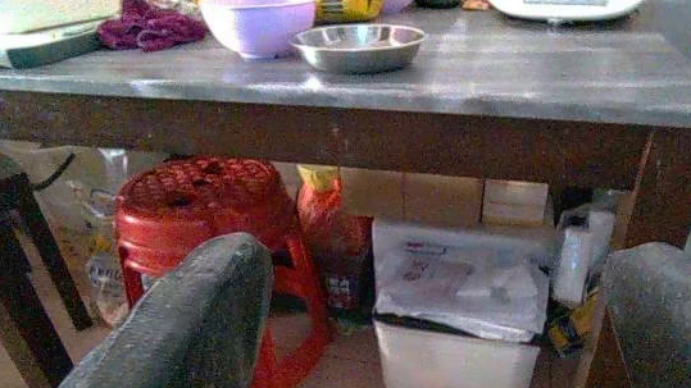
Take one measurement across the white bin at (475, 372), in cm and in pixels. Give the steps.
Real size ≈ 28.7 cm
Edge pixels: (381, 357), (530, 381)
Size in the image = √((530 - 381)² + (381 - 357)²) = 151 px
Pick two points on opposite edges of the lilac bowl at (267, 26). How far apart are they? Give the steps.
Real size ≈ 12.1 cm
Edge pixels: (209, 26), (312, 26)
Size in the image = 312 - 209 = 103 px
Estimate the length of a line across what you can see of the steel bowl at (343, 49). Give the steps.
Real size ≈ 13.2 cm
Edge pixels: (296, 49), (418, 49)
Size in the image = 418 - 296 = 122 px
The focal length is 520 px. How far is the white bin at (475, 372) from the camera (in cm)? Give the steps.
Distance from the camera = focal length × real size / size in the image = 520 × 28.7 / 151 = 98.8 cm
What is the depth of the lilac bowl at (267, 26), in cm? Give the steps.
Distance from the camera = focal length × real size / size in the image = 520 × 12.1 / 103 = 61.1 cm
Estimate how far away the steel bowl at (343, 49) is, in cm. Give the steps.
Distance from the camera = focal length × real size / size in the image = 520 × 13.2 / 122 = 56.3 cm
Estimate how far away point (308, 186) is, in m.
1.18
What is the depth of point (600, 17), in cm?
75.7
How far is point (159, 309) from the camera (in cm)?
7.1
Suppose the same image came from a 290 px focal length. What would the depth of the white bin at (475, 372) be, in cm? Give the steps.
Distance from the camera = focal length × real size / size in the image = 290 × 28.7 / 151 = 55.1 cm
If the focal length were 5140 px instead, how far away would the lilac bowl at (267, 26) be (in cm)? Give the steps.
Distance from the camera = focal length × real size / size in the image = 5140 × 12.1 / 103 = 603.8 cm
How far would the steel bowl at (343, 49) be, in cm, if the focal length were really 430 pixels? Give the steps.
Distance from the camera = focal length × real size / size in the image = 430 × 13.2 / 122 = 46.5 cm
